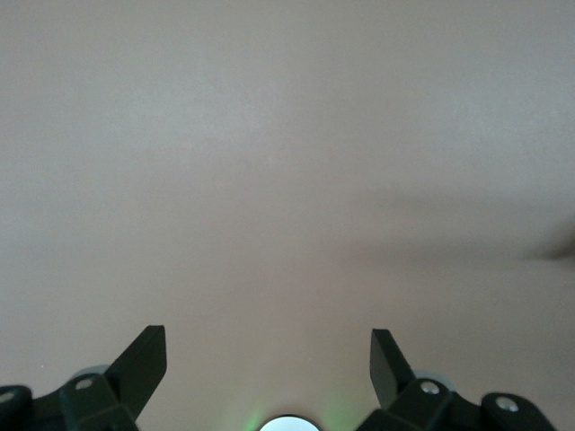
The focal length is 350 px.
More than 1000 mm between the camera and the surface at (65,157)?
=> nope
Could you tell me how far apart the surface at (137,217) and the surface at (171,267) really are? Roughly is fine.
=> 110 mm
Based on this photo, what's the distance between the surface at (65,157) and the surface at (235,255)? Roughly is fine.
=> 355 mm
